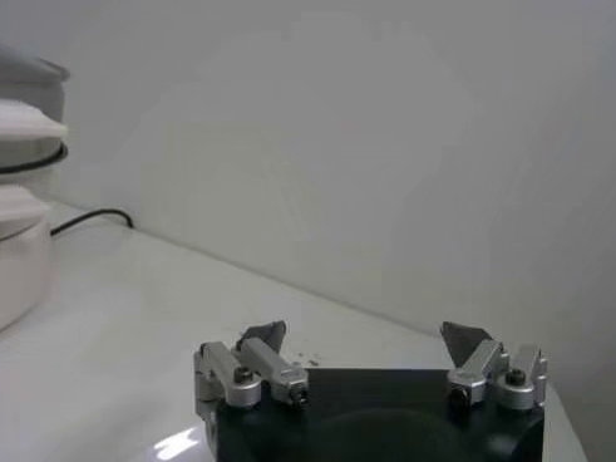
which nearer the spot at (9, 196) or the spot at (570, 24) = spot at (9, 196)
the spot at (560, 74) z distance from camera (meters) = 0.419
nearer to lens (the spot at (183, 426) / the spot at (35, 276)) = spot at (183, 426)
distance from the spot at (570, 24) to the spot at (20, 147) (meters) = 0.518
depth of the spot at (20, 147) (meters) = 0.320
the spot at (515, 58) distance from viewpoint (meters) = 0.431
